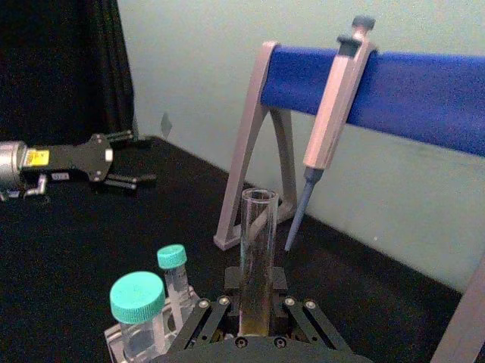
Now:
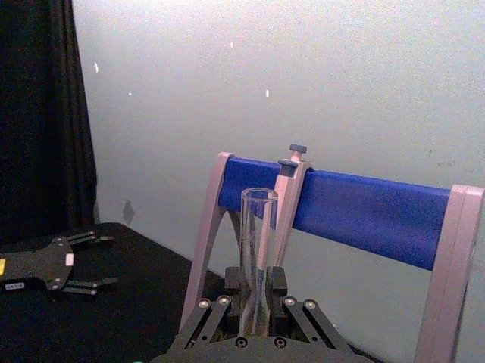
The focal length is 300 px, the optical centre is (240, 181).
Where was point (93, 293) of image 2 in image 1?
[133, 187]
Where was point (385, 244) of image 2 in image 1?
[461, 136]
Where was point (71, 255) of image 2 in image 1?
[110, 151]
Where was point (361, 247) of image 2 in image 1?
[427, 141]
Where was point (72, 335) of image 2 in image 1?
[116, 226]
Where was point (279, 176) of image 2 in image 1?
[336, 58]
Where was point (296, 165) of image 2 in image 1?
[359, 44]
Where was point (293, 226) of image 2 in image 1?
[346, 120]
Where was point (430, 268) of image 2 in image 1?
out of view
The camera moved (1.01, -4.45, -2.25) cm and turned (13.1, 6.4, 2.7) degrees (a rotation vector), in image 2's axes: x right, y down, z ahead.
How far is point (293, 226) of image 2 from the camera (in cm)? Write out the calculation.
Match in image 1: (346, 120)
Lens distortion: small
With the camera's turn undone = (346, 120) rotated by (-13.1, -6.4, -2.7) degrees = (306, 186)
Disparity in y = 186 - 226 = -40 px
Pixels from centre = 186 - 181 = 5 px
Depth = (focal length * move down - pixels from centre * move ahead) / disparity = (300 * (-4.45) - 5 * (-2.25)) / (-40) = (-1335 - (-11.25)) / (-40) = -1323.75 / (-40) = 33.1 cm
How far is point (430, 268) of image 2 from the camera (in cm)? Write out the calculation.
Match in image 1: out of view, so can't triangulate
Depth by eye ≈ 24.0 cm
